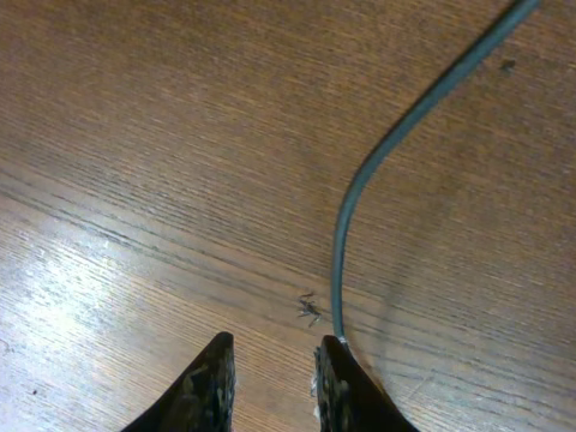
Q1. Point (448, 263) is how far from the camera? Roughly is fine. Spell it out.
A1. one hundred sixty-three millimetres

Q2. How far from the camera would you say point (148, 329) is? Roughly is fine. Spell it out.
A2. two hundred five millimetres

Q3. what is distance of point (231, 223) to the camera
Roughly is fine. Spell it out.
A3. one hundred eighty-one millimetres

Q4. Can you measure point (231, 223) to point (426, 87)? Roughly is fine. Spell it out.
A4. one hundred one millimetres

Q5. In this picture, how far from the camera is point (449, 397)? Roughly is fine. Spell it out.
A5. one hundred seventy-seven millimetres

